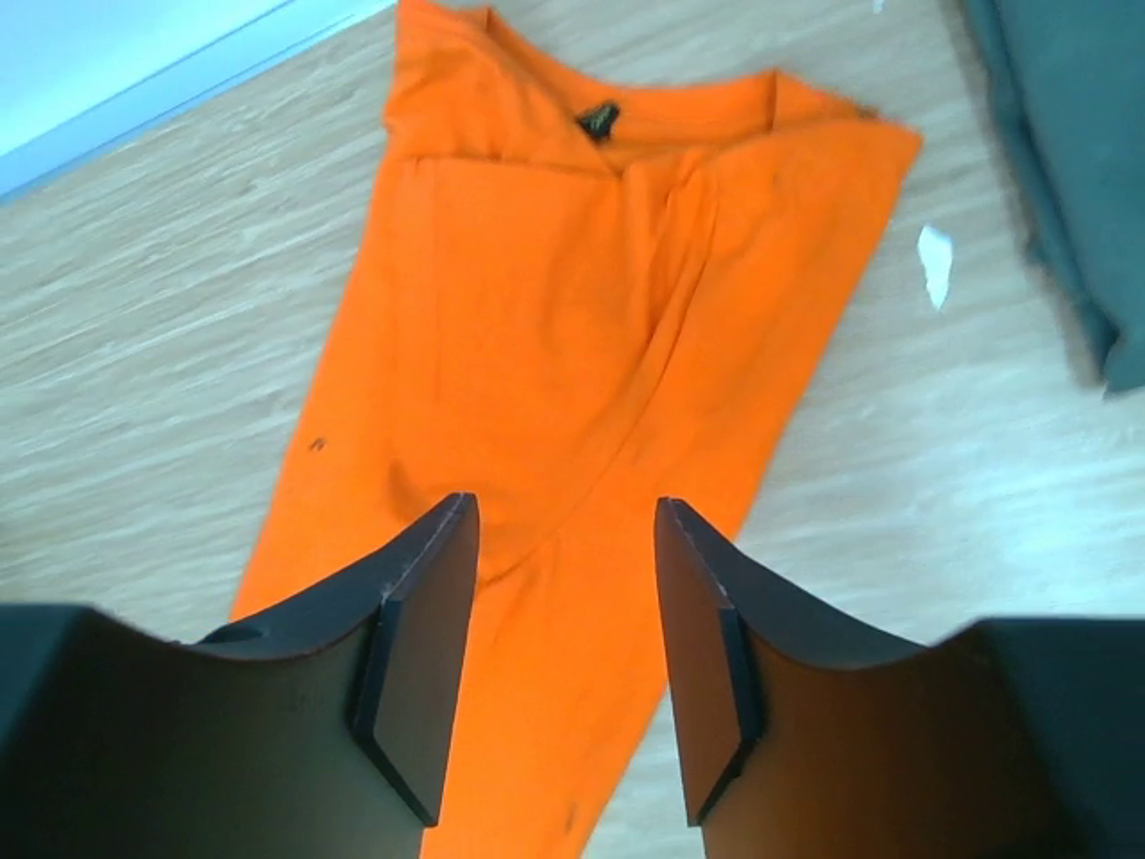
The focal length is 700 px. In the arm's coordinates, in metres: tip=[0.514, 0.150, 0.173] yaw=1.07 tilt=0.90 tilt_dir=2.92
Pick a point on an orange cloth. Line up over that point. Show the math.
Orange cloth: pixel (582, 330)
Where the gripper would land: (684, 466)
Gap right in the image: about -0.043 m
Gap up in the image: about 0.056 m
Image right, in the arm's axes = (cos(yaw), sin(yaw)) = (cos(1.07), sin(1.07)) = (0.480, 0.877)
Image up, in the arm's axes = (-sin(yaw), cos(yaw)) = (-0.877, 0.480)
Move = gap right * image right + gap up * image up = -0.043 * (0.480, 0.877) + 0.056 * (-0.877, 0.480) = (-0.070, -0.011) m
New position = tip + move = (0.514, 0.150) + (-0.070, -0.011) = (0.444, 0.139) m
Distance to move = sqrt((-0.070)^2 + (-0.011)^2) = 0.071 m
Lined up before the move (within 0.02 m)? 0.071 >= 0.02, so no
